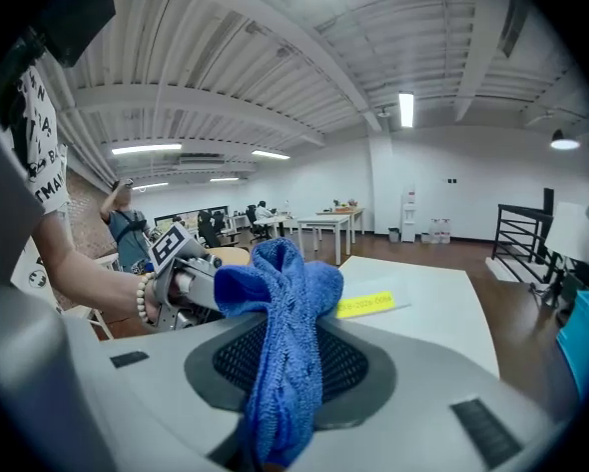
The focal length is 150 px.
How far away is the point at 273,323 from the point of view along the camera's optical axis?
0.083 m

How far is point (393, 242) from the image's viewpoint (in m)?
3.128

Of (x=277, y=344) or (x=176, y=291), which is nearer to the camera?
(x=277, y=344)

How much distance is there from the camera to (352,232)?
3598mm

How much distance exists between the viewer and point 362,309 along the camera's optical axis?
425mm

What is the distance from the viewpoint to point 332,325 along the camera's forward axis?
8.0 centimetres

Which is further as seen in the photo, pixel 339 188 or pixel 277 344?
pixel 339 188

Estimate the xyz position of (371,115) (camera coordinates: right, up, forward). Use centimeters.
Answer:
(151.0, 233.0, 227.0)

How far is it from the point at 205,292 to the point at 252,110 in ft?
10.442

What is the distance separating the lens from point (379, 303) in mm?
434

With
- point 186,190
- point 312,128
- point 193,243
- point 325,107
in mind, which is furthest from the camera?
point 186,190

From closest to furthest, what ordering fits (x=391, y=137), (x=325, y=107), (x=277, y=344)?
(x=277, y=344)
(x=325, y=107)
(x=391, y=137)

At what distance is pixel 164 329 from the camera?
0.449ft

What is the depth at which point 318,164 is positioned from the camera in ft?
13.975

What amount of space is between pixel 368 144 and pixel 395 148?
70.0 cm

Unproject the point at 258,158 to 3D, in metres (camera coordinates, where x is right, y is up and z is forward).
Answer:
(-1.366, 2.931, 5.217)

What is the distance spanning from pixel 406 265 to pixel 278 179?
5254mm

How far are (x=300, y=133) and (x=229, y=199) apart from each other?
415.1 cm

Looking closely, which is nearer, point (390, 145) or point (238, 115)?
point (238, 115)

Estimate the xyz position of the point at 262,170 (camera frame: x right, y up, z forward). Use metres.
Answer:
(-1.277, 2.597, 5.593)

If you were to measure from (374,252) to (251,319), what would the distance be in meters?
3.149

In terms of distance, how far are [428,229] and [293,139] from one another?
441.0cm

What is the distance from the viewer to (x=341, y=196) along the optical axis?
13.474ft
